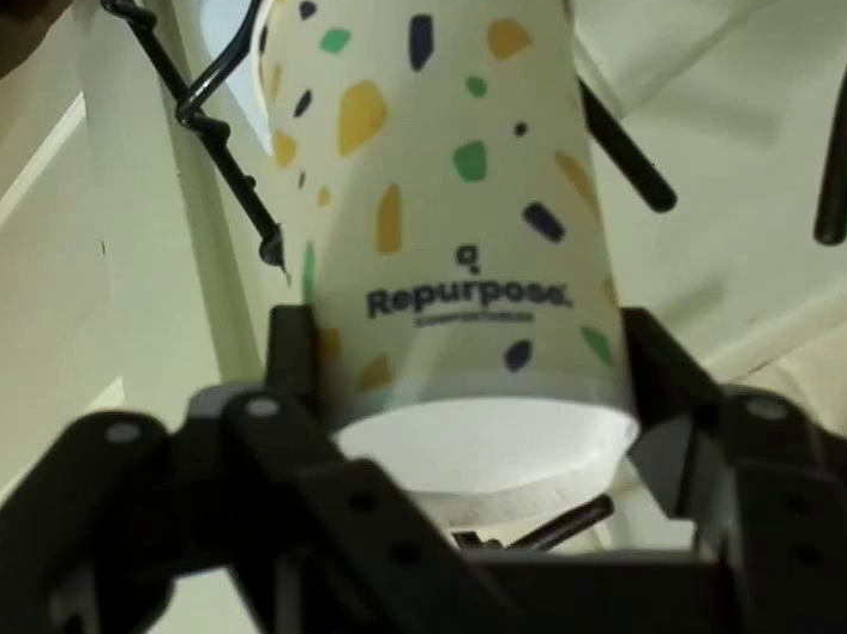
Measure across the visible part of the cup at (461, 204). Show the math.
True size ≈ 5.8 cm
Edges: (283, 232), (592, 185)
Size in the image = √((592 - 283)² + (232 - 185)²) = 313 px
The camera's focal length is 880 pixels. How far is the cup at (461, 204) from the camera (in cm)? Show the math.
Depth = focal length · true size / size in the image = 880 · 5.8 / 313 = 16.3 cm
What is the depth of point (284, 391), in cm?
12.7
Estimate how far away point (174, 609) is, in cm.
44.4
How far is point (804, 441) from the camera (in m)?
0.12
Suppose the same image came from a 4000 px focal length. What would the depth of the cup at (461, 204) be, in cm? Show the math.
Depth = focal length · true size / size in the image = 4000 · 5.8 / 313 = 74.1 cm
